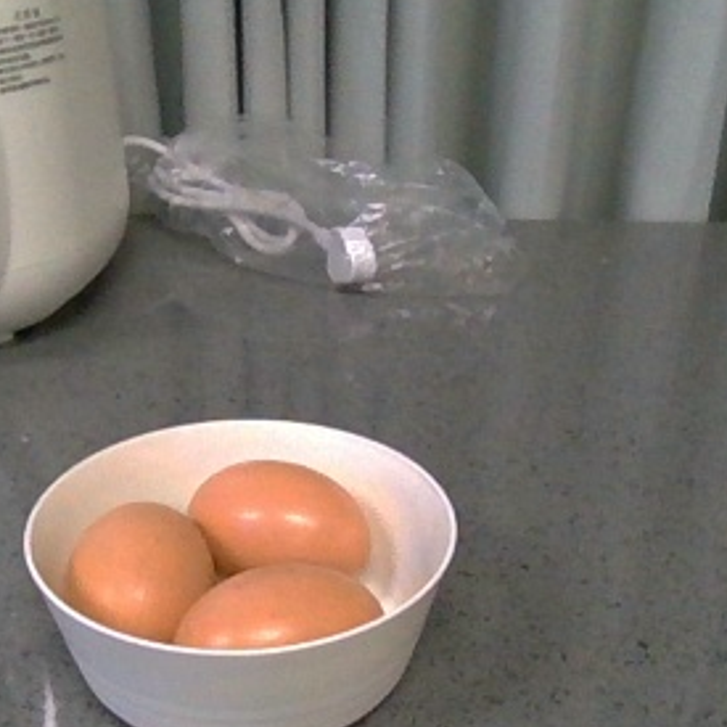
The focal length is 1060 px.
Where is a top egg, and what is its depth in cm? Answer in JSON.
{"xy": [265, 511], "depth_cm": 31.0}
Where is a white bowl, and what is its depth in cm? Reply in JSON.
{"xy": [281, 696], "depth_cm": 25.6}
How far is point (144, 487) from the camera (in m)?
0.328
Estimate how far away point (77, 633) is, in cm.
26.0
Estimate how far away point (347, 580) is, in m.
0.279
